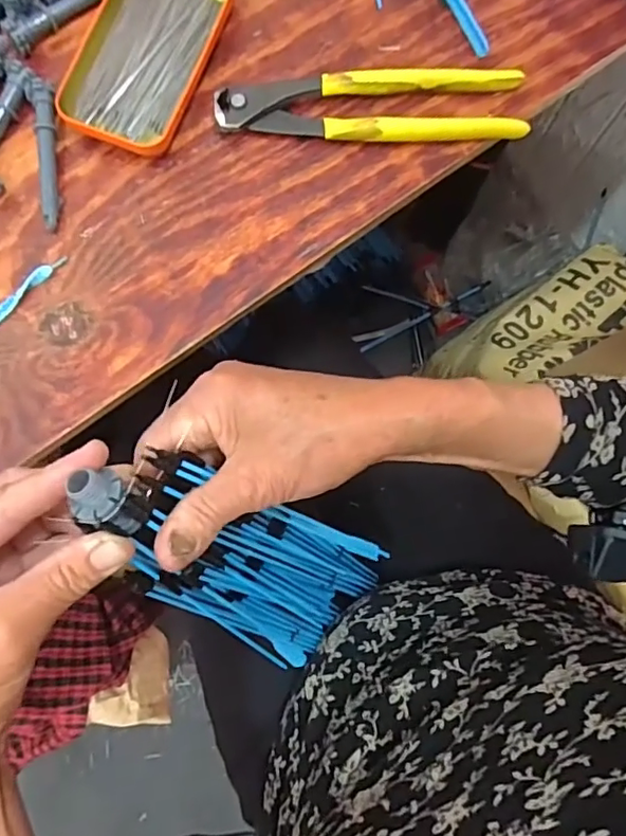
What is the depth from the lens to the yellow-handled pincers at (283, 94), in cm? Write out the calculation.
Edge pixels: (215, 120), (528, 122)
True size across the view: about 20.8 cm
Apparent size = sqrt((528 - 215)^2 + (122 - 120)^2) = 313 px
Focal length: about 590 px
Distance from the camera = focal length * true size / apparent size = 590 * 20.8 / 313 = 39.2 cm
